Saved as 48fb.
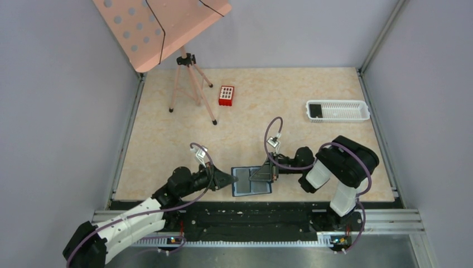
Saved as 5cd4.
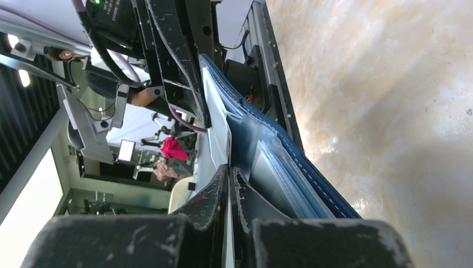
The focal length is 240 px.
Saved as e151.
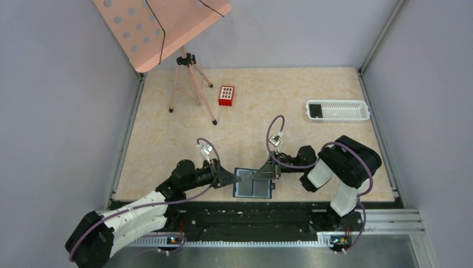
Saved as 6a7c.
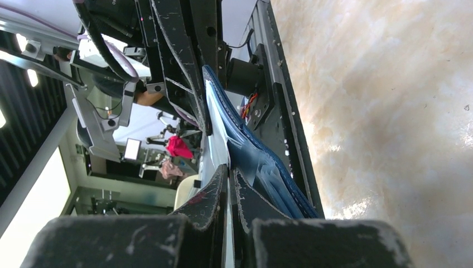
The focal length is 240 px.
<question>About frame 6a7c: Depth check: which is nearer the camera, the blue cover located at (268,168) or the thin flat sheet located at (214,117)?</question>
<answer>the blue cover</answer>
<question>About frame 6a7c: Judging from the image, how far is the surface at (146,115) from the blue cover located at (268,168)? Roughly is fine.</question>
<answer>13 ft</answer>
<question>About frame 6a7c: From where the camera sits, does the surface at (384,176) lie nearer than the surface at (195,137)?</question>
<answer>yep</answer>
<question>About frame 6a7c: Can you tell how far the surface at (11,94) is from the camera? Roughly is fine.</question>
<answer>10 ft</answer>
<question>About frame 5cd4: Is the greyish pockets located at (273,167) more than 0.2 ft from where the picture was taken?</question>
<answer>yep</answer>
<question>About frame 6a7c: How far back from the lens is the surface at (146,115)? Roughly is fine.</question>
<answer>13 ft</answer>
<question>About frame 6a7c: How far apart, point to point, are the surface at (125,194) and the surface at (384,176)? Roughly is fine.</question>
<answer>17 ft</answer>
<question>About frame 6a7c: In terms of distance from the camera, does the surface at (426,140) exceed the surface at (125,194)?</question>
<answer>nope</answer>
